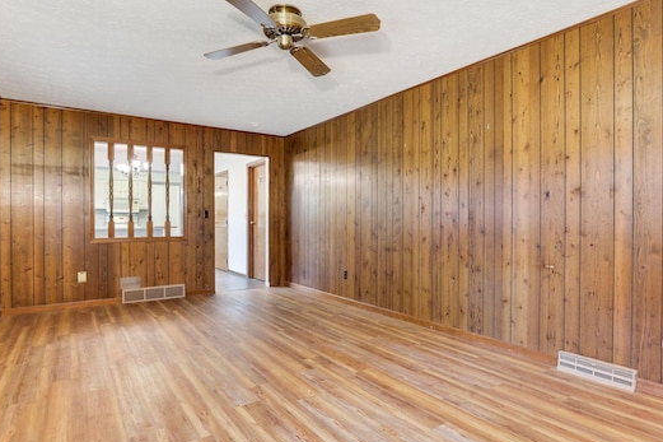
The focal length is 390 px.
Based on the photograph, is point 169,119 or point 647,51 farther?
point 169,119

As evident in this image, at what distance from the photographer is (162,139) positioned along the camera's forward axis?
5504 millimetres

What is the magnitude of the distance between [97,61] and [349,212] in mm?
3086

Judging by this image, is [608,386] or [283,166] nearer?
[608,386]

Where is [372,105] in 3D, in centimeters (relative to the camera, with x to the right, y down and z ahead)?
(50, -140, 473)

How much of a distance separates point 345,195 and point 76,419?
3.72 m

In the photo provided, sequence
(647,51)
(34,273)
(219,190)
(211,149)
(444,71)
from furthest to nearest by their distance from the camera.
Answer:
(219,190) > (211,149) > (34,273) > (444,71) > (647,51)

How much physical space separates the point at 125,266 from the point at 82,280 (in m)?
0.51

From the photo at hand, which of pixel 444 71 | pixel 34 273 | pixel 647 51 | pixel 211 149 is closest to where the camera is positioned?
pixel 647 51

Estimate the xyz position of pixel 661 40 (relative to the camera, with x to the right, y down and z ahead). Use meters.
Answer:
(2.06, -1.12, 2.42)

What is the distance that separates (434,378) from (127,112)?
191 inches

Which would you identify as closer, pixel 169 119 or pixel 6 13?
pixel 6 13

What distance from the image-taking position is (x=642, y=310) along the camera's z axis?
8.09ft

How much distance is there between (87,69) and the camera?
3.64m

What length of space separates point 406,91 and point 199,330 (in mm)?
3296

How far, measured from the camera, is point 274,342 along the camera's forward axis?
346 centimetres

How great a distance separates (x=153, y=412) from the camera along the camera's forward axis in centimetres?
219

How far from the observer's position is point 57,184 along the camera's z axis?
192 inches

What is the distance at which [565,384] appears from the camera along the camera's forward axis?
256cm

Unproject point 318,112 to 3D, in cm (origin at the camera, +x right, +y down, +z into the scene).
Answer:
(-16, -141, 512)

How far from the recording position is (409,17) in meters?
2.70

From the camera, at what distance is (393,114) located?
4.41 metres

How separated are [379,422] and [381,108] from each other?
351 cm
